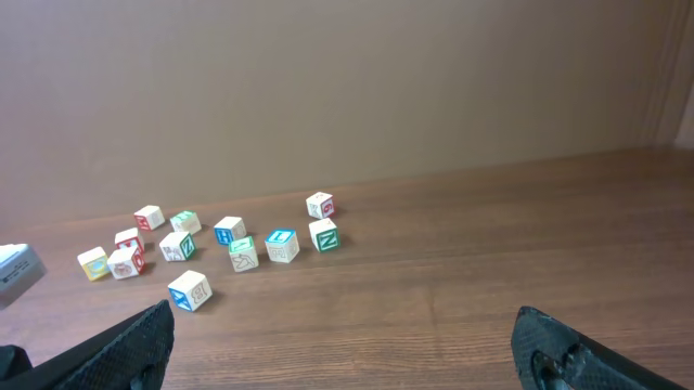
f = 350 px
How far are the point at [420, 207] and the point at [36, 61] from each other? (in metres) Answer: 0.643 metres.
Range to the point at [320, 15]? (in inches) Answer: 20.5 inches.
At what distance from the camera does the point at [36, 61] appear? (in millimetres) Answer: 552 millimetres.
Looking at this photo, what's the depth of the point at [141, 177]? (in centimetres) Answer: 63.9 centimetres.
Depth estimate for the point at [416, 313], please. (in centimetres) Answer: 33.7 centimetres.
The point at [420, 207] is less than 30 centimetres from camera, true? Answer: No.
